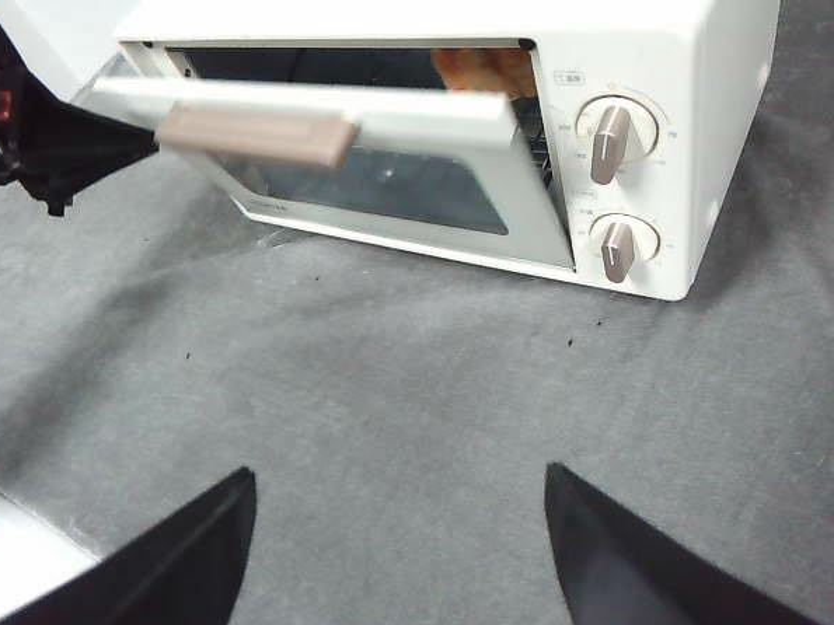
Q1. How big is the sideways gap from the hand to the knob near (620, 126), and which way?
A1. I'd say 96 millimetres to the right.

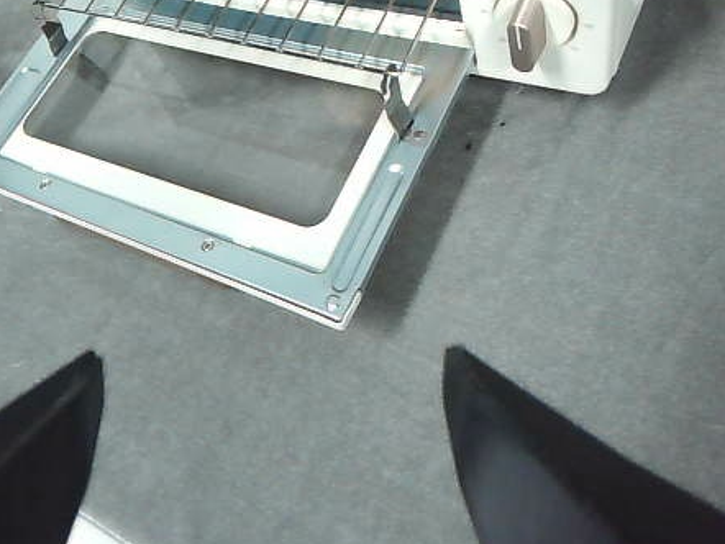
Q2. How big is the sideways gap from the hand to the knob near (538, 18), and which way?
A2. I'd say 117 millimetres to the right.

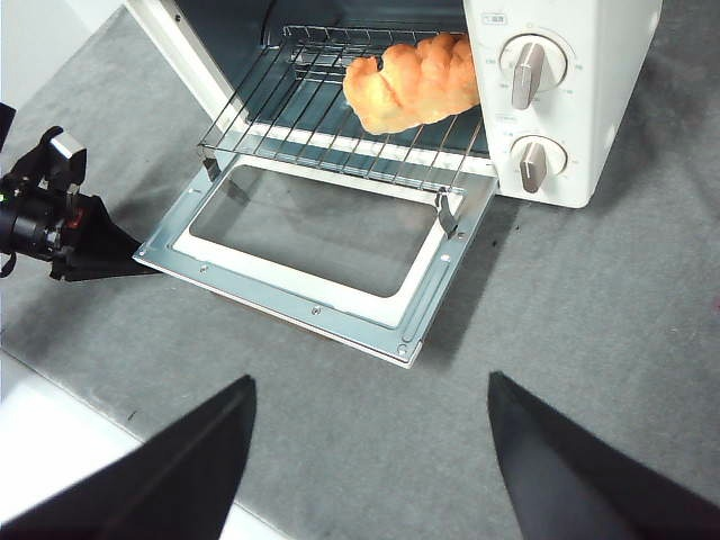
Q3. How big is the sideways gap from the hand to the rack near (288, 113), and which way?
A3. I'd say 81 millimetres to the left.

